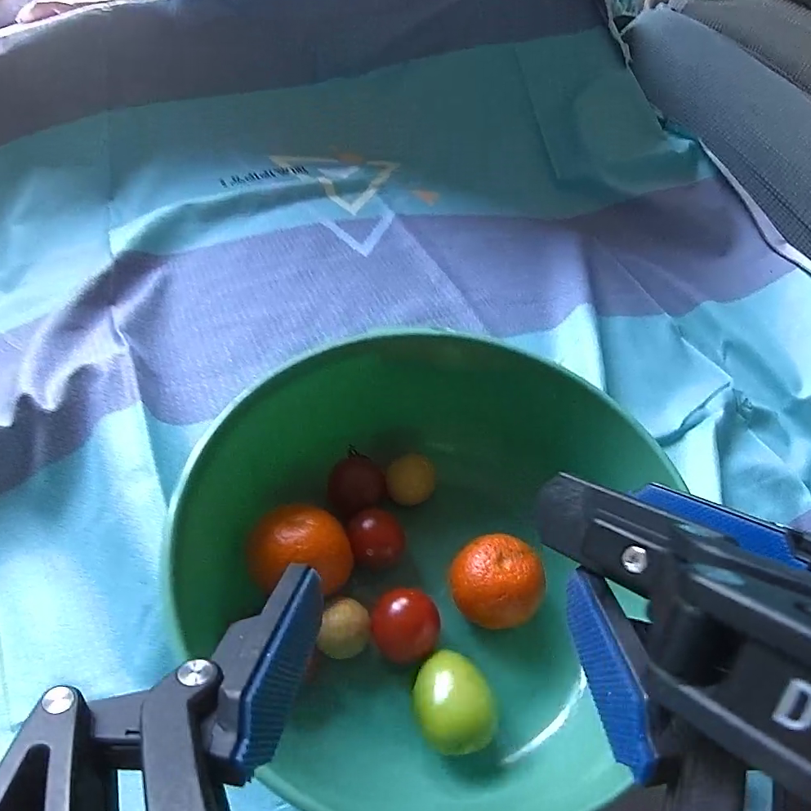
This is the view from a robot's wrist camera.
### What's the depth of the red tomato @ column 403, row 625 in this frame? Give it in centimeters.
19.1 cm

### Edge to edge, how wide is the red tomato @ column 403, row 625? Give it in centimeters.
2.9 cm

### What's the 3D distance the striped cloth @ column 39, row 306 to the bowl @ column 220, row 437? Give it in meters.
0.258 m

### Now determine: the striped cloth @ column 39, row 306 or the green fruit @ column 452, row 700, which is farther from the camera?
the striped cloth

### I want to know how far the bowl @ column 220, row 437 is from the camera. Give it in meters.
0.173 m

